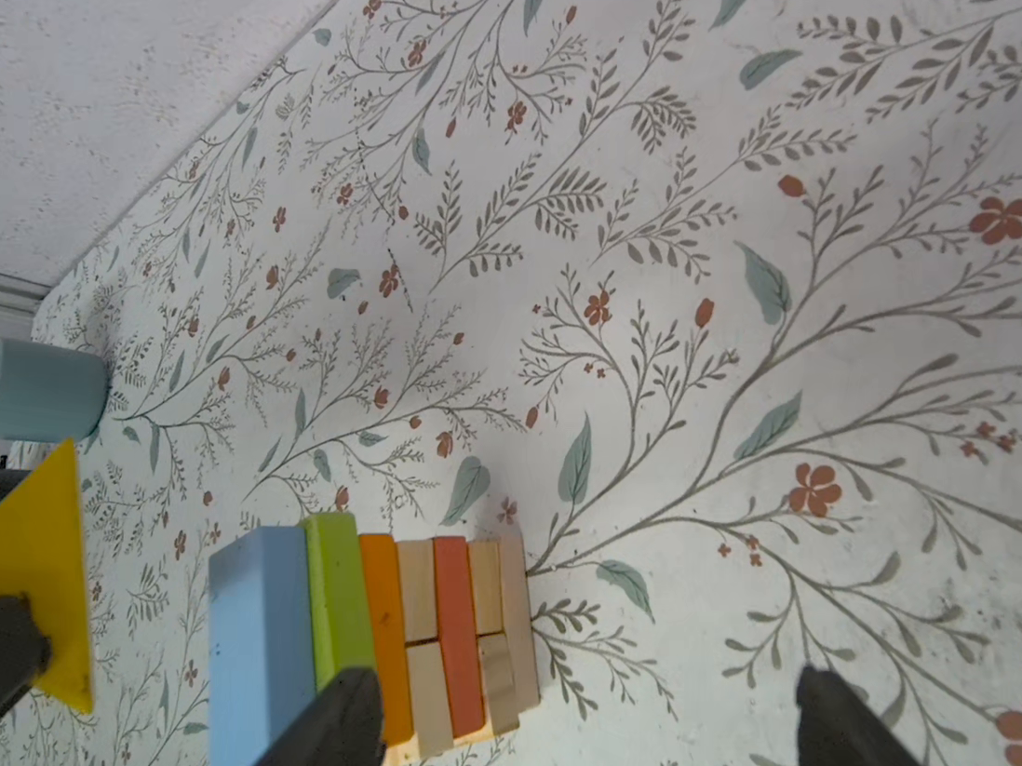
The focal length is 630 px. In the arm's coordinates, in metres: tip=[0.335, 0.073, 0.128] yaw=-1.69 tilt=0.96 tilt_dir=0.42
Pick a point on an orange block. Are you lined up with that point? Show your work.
Orange block: at (374, 545)
Spot straight below the gripper: (813, 637)
Offset right in the picture: about -0.116 m
Offset up in the picture: about 0.025 m
Picture right, in the arm's axes = (cos(yaw), sin(yaw)) = (cos(-1.69), sin(-1.69)) = (-0.119, -0.993)
Picture up, in the arm's axes = (-sin(yaw), cos(yaw)) = (0.993, -0.119)
Move = offset right * picture right + offset up * picture up = -0.116 * (-0.119, -0.993) + 0.025 * (0.993, -0.119) = (0.039, 0.112) m
Goal = tip + move = (0.335, 0.073) + (0.039, 0.112) = (0.374, 0.185) m
Distance to move = sqrt(0.039^2 + 0.112^2) = 0.119 m
Lined up (within 0.02 m)? 0.119 >= 0.02, so no
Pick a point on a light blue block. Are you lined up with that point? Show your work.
Light blue block: at (262, 651)
Spot straight below the gripper: (813, 637)
Offset right in the picture: about -0.113 m
Offset up in the picture: about 0.000 m
Picture right, in the arm's axes = (cos(yaw), sin(yaw)) = (cos(-1.69), sin(-1.69)) = (-0.119, -0.993)
Picture up, in the arm's axes = (-sin(yaw), cos(yaw)) = (0.993, -0.119)
Move = offset right * picture right + offset up * picture up = -0.113 * (-0.119, -0.993) + 0.000 * (0.993, -0.119) = (0.013, 0.112) m
Goal = tip + move = (0.335, 0.073) + (0.013, 0.112) = (0.348, 0.185) m
Distance to move = sqrt(0.013^2 + 0.112^2) = 0.113 m
Lined up (within 0.02 m)? 0.113 >= 0.02, so no
